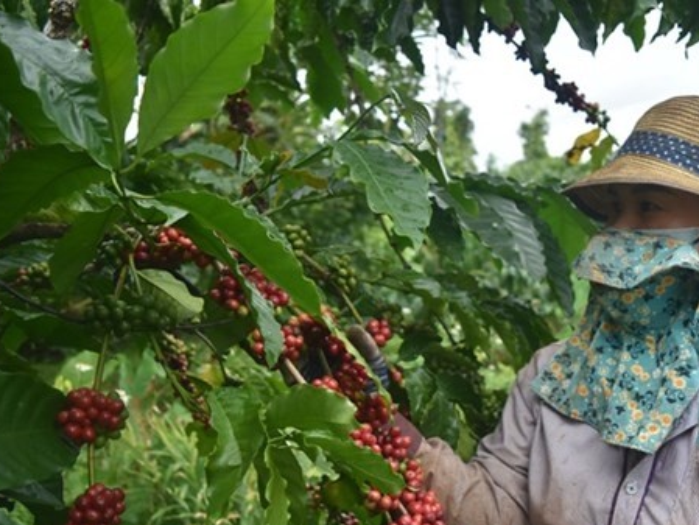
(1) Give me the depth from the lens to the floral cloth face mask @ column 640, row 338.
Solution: About 2.03 meters
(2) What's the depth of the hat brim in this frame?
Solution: About 1.98 meters
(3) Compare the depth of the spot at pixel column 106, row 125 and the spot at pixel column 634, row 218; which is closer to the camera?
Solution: The spot at pixel column 106, row 125
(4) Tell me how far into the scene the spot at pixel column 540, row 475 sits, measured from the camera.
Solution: About 2.04 meters
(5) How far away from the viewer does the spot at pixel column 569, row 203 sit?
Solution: About 2.20 meters
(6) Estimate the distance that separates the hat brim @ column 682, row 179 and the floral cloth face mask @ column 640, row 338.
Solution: About 0.20 meters
